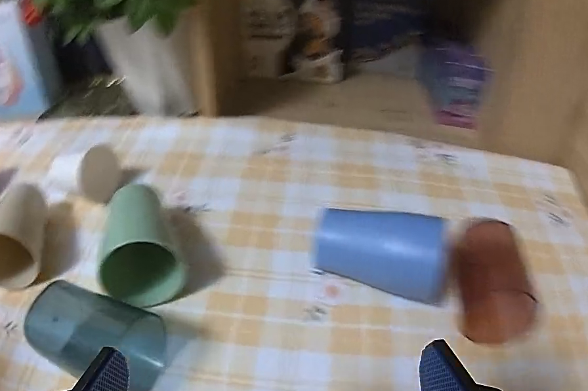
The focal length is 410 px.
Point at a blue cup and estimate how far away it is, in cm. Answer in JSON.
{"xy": [395, 253], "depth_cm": 30.5}
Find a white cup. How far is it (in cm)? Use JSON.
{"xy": [88, 173], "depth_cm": 39.9}
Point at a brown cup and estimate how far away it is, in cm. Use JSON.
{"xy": [497, 295], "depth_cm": 26.7}
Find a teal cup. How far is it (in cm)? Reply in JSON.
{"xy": [71, 324], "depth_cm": 24.8}
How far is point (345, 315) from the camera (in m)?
0.329
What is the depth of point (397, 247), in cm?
30.3
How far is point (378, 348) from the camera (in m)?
0.306
